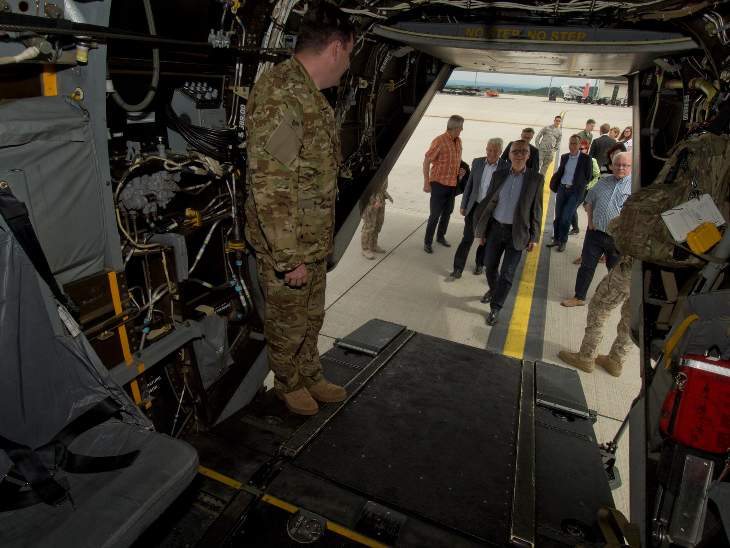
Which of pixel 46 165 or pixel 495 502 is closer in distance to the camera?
pixel 46 165

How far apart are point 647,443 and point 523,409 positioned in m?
0.69

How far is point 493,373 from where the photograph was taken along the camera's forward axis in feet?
10.4

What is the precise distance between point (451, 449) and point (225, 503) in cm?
113

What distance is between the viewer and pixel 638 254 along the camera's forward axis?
2608mm

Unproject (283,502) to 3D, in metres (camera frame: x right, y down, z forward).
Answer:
(-0.35, 0.99, 1.91)

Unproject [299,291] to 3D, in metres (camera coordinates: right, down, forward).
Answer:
(-0.35, 0.09, 2.36)

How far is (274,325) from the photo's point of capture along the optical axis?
2446 millimetres

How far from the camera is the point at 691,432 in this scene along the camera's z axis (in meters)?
1.93

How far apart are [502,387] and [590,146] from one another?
6237 mm

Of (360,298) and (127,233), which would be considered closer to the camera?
(127,233)

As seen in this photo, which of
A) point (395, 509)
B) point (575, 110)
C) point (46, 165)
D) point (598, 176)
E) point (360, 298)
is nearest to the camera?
point (46, 165)

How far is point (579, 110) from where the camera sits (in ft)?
85.5

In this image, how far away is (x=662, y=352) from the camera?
2466mm

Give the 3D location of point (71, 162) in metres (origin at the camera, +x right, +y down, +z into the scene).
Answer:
(-1.05, -0.40, 1.59)

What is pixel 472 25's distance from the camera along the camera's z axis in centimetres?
305

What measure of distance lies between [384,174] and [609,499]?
3.21m

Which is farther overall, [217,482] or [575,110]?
[575,110]

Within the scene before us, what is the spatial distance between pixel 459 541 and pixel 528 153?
12.4 ft

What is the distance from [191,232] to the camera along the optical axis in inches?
94.3

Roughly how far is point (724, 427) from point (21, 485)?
8.81ft

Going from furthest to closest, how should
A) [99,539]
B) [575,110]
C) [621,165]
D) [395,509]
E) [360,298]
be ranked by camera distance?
[575,110]
[360,298]
[621,165]
[395,509]
[99,539]

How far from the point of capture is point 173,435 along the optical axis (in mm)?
2520
